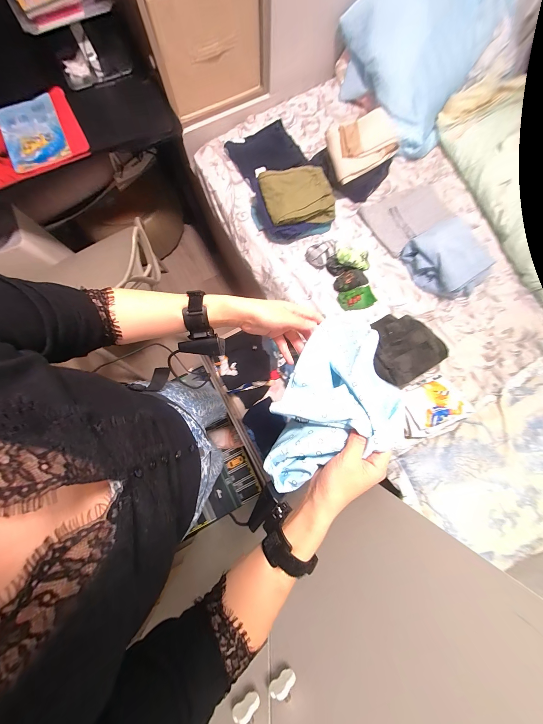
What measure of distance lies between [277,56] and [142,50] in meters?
0.490

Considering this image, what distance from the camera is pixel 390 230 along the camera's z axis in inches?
36.58

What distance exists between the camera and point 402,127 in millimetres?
948

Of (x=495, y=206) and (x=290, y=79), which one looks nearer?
(x=495, y=206)

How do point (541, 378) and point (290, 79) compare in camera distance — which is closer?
point (541, 378)

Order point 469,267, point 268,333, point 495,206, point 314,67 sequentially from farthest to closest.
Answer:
point 314,67, point 495,206, point 469,267, point 268,333

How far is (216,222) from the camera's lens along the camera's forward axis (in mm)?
1670

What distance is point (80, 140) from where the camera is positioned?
98.6cm

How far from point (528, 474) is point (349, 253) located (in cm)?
84.0

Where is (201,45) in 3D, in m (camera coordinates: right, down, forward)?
(-0.235, -1.057, 0.829)

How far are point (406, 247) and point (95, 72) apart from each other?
1.317 m

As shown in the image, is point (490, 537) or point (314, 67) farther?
point (314, 67)

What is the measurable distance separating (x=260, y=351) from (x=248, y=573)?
2.711 ft

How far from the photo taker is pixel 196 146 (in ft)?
3.449

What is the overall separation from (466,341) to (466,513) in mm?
549

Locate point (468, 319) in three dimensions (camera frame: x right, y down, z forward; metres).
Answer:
(0.708, -0.154, 0.892)

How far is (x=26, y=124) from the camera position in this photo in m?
0.884

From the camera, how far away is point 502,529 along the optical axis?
2.191 ft

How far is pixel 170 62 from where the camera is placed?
0.837m

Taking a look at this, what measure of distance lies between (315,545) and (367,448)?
12.7 centimetres

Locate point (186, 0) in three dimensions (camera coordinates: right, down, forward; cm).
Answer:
(-25.0, -106.3, 73.0)

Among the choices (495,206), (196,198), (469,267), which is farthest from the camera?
(196,198)

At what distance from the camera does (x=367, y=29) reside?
88.6 cm
